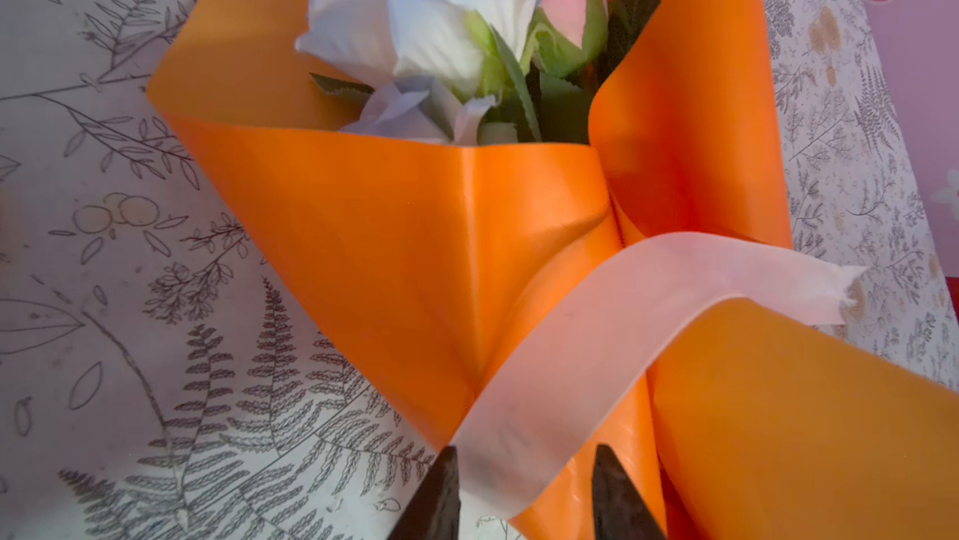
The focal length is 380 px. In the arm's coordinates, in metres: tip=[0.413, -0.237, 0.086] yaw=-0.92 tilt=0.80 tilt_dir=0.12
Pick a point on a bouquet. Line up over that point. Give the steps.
Bouquet: pixel (531, 193)
Spot straight below the gripper: (440, 411)
Error right in the image ≈ -0.005 m (measured in the arm's xy plane; from this camera angle, the point appears right of the landing spot)
Error up in the image ≈ 0.061 m
Image right, in the arm's axes = (cos(yaw), sin(yaw)) = (cos(-0.92), sin(-0.92)) = (0.606, -0.796)
Image up, in the arm's axes = (-sin(yaw), cos(yaw)) = (0.796, 0.606)
Move = error right × image right + error up × image up = -0.005 × (0.606, -0.796) + 0.061 × (0.796, 0.606) = (0.046, 0.041) m
New position = tip + move = (0.413, -0.237) + (0.046, 0.041) = (0.459, -0.196) m
Distance to move = √(0.046² + 0.041²) = 0.062 m
Lined up to begin with (within 0.02 m)? 0.062 ≥ 0.02, so no
